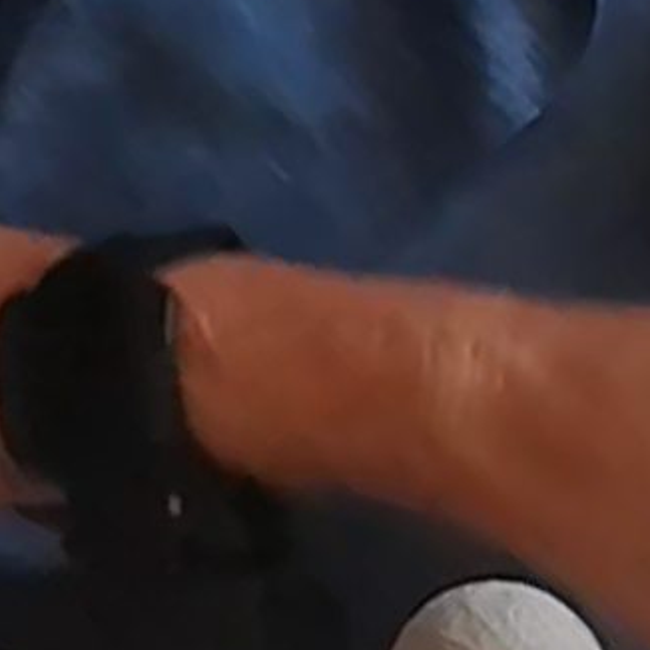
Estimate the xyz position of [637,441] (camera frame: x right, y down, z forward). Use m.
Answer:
(0.050, 0.019, 0.236)

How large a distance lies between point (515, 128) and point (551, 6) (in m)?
0.044

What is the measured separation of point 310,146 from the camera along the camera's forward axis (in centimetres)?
43.5

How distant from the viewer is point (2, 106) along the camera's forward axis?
1.414ft

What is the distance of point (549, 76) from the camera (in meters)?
0.428

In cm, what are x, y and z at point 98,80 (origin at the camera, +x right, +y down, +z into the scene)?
(-6.4, -7.0, 43.2)

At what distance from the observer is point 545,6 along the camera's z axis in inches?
17.26

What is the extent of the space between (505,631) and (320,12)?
0.196 metres

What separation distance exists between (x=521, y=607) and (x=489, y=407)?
0.134 metres

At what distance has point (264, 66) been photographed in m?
0.436

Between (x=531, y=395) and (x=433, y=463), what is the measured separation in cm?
2.0

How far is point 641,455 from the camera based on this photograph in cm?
23.4

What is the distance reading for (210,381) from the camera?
0.262 meters

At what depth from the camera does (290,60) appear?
43.8cm

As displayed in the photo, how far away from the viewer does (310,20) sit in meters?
0.446

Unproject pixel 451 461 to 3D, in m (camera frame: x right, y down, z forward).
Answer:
(0.021, 0.023, 0.249)
